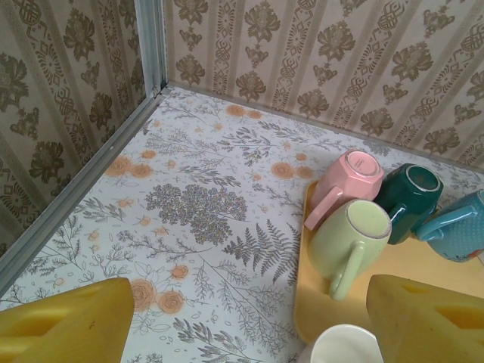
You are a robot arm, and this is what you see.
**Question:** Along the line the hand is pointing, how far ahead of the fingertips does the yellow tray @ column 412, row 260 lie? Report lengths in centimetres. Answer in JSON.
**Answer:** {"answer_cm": 27.7}

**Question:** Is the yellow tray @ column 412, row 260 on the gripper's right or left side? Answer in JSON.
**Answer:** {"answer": "right"}

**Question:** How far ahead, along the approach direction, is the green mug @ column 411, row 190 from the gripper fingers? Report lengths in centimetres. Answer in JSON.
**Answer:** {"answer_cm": 27.3}

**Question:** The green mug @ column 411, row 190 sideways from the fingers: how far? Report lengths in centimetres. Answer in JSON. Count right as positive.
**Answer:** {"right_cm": 21.6}

